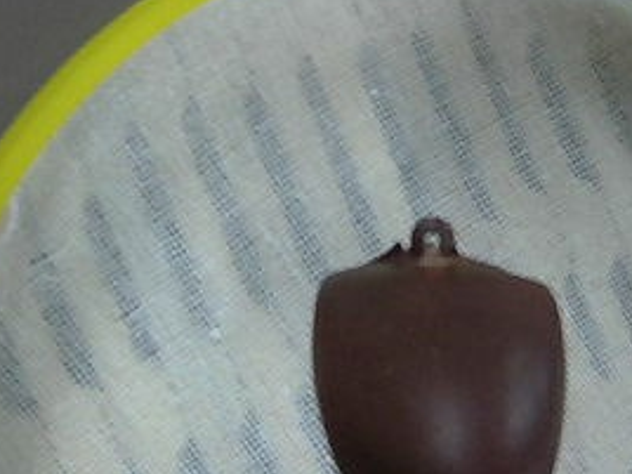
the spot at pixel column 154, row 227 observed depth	27cm
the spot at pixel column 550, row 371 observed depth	16cm
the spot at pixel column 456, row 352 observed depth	15cm
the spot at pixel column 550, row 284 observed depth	30cm
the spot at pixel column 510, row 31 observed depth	27cm
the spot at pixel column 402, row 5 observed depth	26cm
